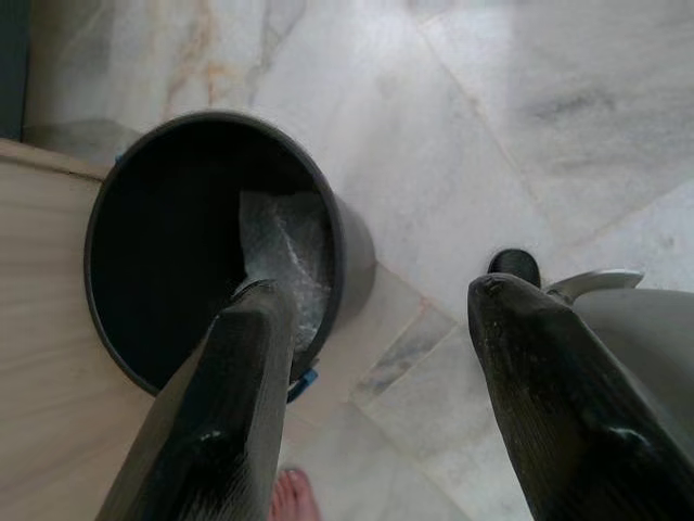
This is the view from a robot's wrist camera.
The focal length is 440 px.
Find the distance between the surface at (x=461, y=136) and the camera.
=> 0.631m
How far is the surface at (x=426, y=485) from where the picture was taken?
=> 0.643m
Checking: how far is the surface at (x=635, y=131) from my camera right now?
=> 0.571m
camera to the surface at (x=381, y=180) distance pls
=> 0.660m
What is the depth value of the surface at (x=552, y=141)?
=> 0.597m
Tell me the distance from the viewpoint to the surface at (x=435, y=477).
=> 0.639m
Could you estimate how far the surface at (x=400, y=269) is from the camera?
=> 0.650m
